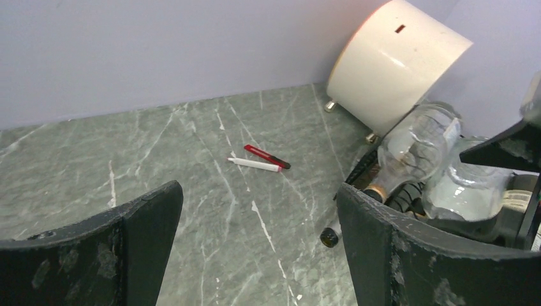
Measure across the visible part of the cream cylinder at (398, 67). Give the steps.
Real span: about 16.6 cm
Edge pixels: (357, 30), (426, 92)
Apparent span = sqrt((426 - 357)^2 + (92 - 30)^2) = 93 px
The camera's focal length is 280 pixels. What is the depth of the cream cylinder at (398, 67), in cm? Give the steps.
Depth = focal length * real span / apparent span = 280 * 16.6 / 93 = 50.0 cm
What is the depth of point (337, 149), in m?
0.616
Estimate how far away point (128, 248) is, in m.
0.092
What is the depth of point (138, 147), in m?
0.524
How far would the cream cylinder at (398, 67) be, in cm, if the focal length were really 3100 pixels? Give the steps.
Depth = focal length * real span / apparent span = 3100 * 16.6 / 93 = 553.3 cm
